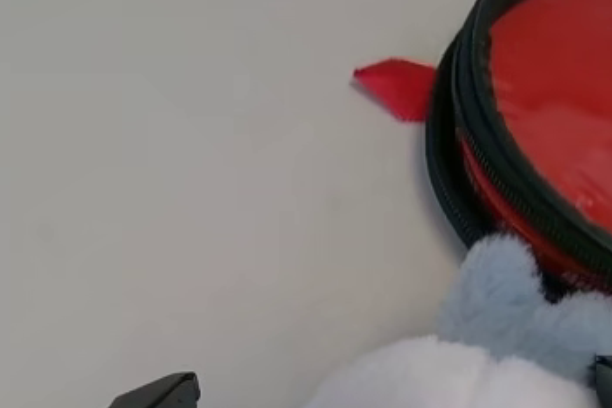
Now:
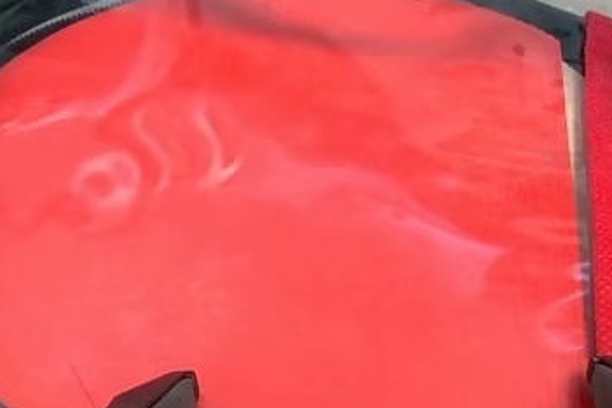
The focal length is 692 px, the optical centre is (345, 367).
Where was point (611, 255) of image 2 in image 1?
out of view
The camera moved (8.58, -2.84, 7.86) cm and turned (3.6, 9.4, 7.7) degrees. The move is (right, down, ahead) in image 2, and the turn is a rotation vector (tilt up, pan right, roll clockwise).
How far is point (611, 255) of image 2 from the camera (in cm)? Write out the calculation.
In image 1: out of view, so can't triangulate
Estimated depth ≈ 14.3 cm
